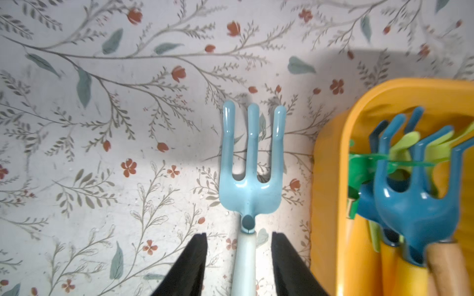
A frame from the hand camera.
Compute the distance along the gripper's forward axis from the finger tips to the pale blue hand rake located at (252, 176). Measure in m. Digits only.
0.075

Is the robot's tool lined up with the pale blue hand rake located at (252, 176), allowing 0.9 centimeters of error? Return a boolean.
False

